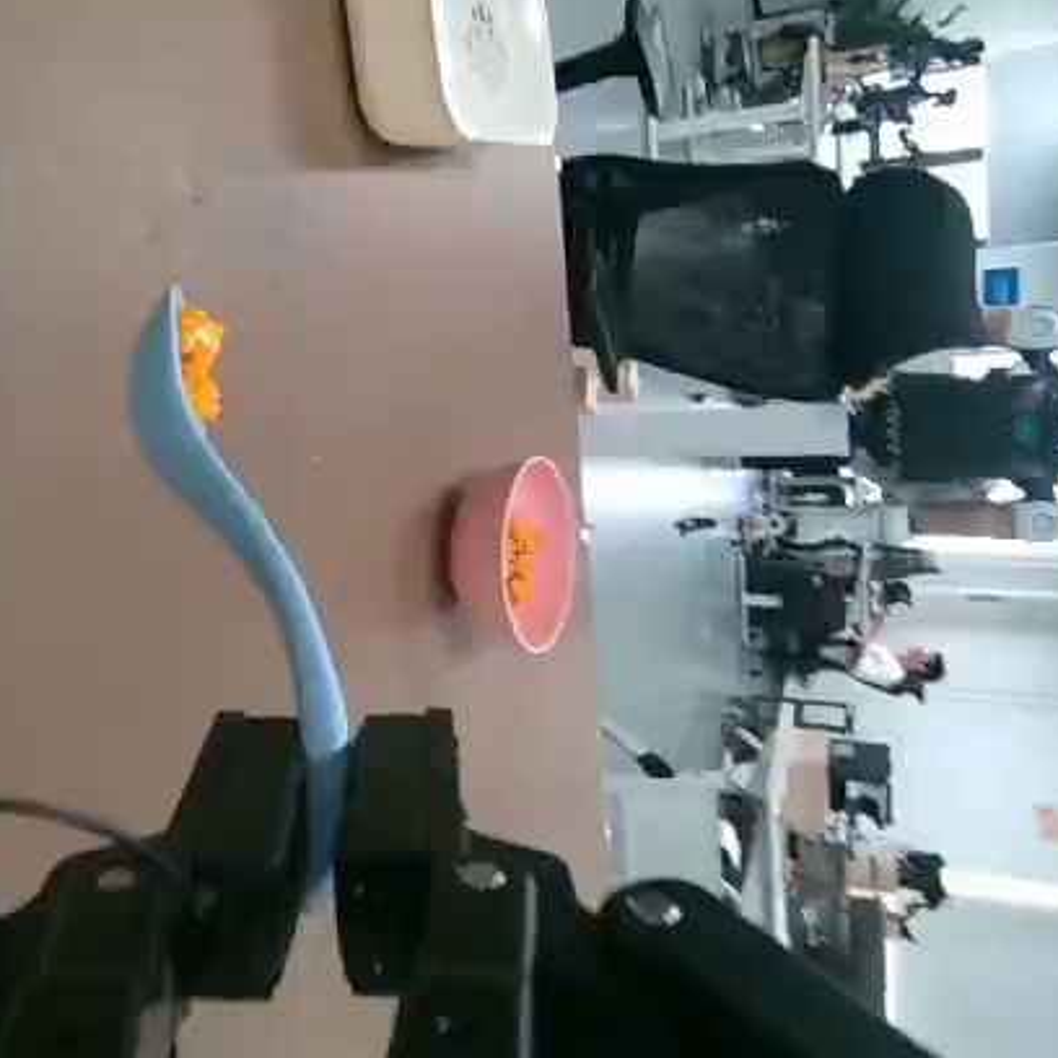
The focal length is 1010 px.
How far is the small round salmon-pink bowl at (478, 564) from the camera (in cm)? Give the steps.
Actual size ≈ 11.5 cm
Edge pixels: (506, 640), (519, 464)
Size in the image = √((519 − 506)² + (640 − 464)²) = 176 px
Depth = focal length × actual size ÷ size in the image = 1010 × 11.5 ÷ 176 = 66.0 cm
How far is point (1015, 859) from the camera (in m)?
6.04
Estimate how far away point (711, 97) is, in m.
5.88
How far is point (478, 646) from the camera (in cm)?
73.6
